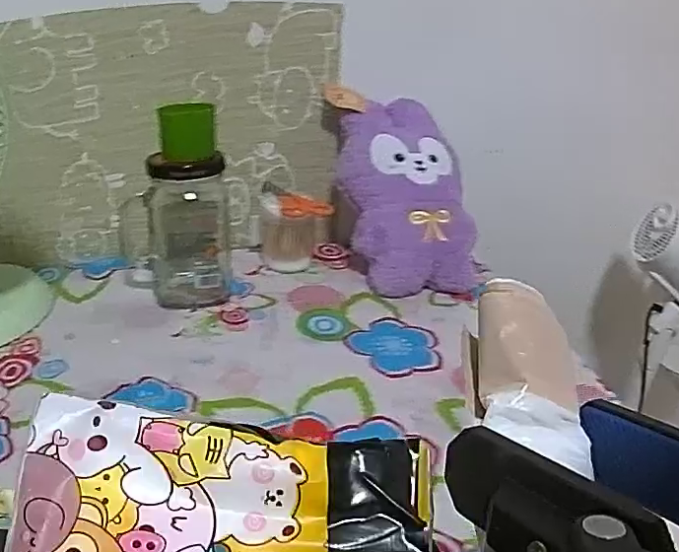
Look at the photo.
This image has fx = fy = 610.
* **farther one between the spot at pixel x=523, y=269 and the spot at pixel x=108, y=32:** the spot at pixel x=523, y=269
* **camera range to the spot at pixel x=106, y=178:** 63.3 centimeters
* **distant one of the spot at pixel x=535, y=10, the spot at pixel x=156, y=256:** the spot at pixel x=535, y=10
